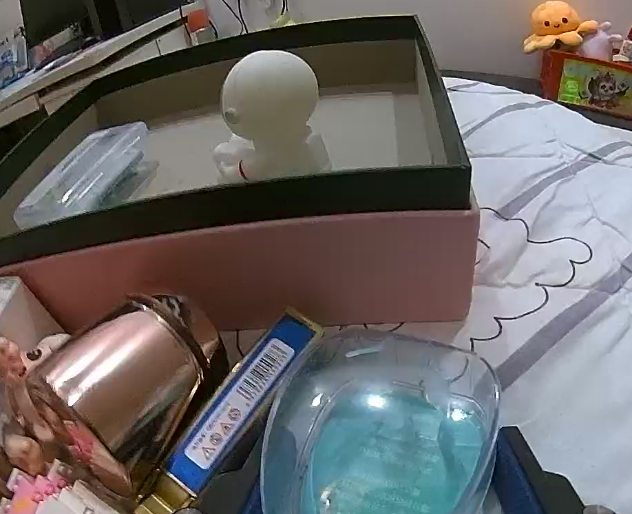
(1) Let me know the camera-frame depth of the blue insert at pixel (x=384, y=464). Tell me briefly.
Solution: Depth: 9.1 centimetres.
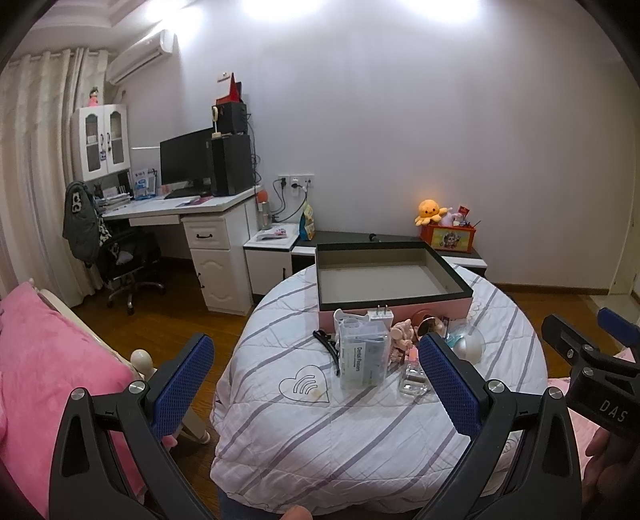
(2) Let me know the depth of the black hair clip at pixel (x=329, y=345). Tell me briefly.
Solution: Depth: 35.3 centimetres.
